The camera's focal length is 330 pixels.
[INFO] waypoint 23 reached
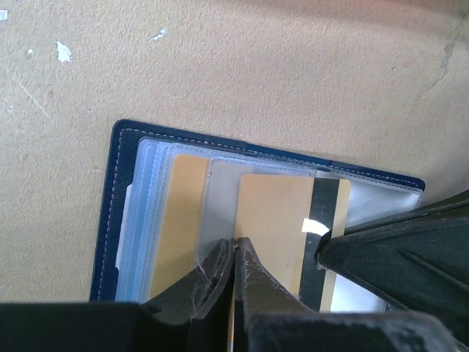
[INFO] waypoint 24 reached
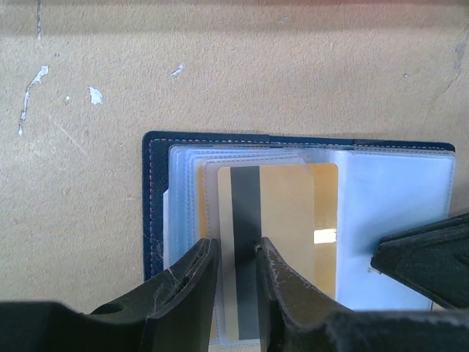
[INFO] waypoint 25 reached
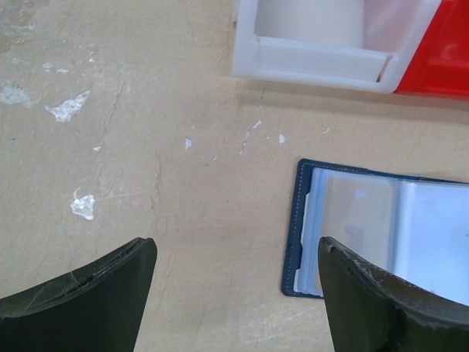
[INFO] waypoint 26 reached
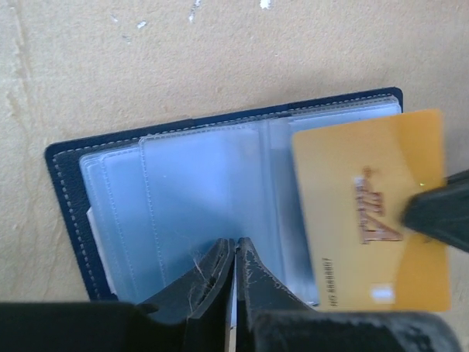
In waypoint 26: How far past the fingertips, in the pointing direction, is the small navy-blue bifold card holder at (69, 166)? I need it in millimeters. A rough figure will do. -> 11mm along the approach axis.
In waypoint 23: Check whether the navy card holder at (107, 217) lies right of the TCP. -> no
